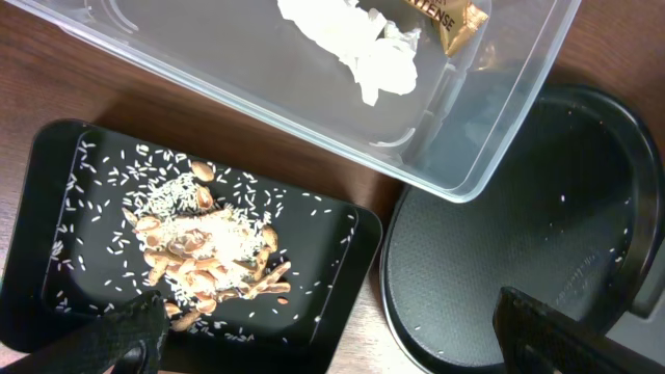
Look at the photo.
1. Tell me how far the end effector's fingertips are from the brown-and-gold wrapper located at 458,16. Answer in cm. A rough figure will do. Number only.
28
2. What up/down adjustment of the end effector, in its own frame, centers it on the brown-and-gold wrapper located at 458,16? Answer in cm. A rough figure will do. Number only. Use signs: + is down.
-8
